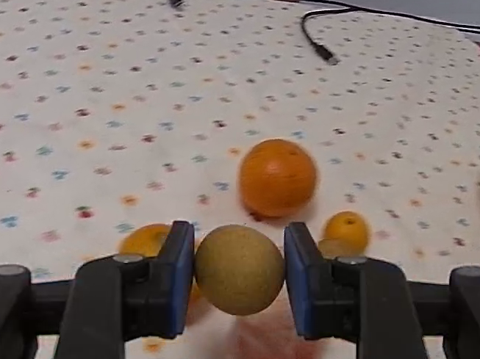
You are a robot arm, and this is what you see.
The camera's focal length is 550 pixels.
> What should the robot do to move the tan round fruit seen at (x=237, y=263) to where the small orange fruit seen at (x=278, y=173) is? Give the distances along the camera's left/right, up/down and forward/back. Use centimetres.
Right: 1.9 cm, up: 0.6 cm, forward: 13.7 cm
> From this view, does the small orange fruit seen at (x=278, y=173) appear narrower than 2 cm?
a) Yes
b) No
b
